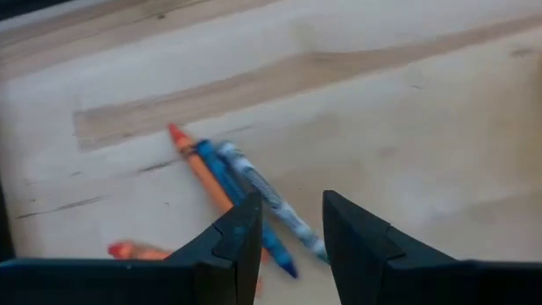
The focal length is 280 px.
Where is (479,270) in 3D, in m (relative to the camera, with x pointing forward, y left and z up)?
(0.038, -0.028, -0.016)

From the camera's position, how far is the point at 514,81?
0.525 ft

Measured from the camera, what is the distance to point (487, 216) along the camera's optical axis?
0.510 feet

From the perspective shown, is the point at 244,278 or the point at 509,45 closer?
the point at 244,278

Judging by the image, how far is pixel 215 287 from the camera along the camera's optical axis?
39 millimetres

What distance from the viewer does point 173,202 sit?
16.1 cm

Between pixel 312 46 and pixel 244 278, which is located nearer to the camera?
pixel 244 278

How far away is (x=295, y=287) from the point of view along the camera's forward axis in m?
0.156

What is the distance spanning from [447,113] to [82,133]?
0.211 m

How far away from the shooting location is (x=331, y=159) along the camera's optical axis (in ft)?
0.526

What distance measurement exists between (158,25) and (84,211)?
0.117 meters

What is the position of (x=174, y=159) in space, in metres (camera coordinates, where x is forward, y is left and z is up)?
(0.162, 0.055, -0.004)

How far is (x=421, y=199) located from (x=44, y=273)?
166 mm

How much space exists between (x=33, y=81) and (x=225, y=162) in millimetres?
128

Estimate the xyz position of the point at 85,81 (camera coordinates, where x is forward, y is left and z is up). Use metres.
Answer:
(0.168, 0.111, 0.043)

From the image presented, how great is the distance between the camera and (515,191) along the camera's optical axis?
156 mm

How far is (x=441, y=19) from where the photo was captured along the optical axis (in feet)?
0.537

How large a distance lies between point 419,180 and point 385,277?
114 mm

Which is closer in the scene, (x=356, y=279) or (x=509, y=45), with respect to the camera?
(x=356, y=279)

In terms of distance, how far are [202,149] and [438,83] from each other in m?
0.139

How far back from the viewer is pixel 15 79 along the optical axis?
0.169 m
